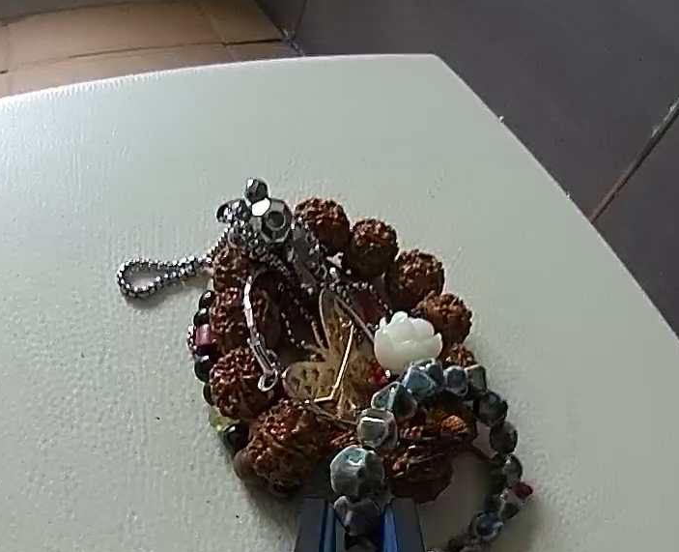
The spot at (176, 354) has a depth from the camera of 6.3 inches.
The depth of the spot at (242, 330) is 5.7 inches.
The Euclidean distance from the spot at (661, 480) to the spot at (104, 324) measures 7.2 inches.
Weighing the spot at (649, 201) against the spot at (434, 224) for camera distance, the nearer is the spot at (434, 224).
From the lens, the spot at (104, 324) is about 6.3 inches away.
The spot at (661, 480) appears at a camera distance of 6.7 inches.
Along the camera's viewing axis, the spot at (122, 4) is 44.8 inches out.
